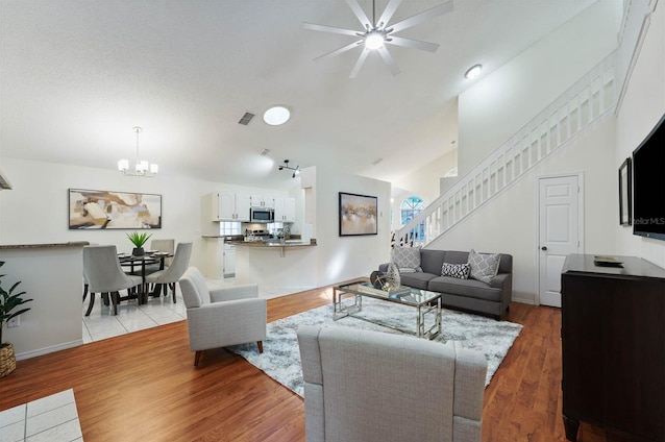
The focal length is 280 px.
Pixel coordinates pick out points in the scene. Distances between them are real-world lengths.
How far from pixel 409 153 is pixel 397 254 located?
368 centimetres

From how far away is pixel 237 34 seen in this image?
3.33 m

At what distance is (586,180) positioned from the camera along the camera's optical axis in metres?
4.04

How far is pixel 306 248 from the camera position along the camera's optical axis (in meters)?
5.72

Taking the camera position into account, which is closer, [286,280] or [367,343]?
[367,343]

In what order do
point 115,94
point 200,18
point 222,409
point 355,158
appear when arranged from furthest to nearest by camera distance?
1. point 355,158
2. point 115,94
3. point 200,18
4. point 222,409

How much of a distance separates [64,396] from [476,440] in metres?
2.87

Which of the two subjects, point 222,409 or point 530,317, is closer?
point 222,409

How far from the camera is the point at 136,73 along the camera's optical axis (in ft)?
11.5

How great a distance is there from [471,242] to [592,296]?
11.4 ft

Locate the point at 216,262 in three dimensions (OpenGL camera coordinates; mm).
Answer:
(-2803, -991, -6753)

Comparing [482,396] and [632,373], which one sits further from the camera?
[632,373]

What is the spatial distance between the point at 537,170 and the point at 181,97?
5.52 metres

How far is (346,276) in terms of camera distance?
252 inches

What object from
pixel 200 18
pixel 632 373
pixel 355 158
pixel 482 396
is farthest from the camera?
pixel 355 158

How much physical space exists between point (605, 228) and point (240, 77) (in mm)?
5554

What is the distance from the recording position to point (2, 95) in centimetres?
345

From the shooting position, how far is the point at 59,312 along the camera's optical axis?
2960 millimetres

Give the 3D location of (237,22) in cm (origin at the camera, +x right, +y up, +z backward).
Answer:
(-108, 226, -318)

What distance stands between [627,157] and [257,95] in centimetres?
462

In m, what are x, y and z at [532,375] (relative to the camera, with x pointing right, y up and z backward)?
(1.70, -1.32, -2.39)

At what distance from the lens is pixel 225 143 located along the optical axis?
5503 mm

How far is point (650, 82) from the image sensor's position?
2.06 m
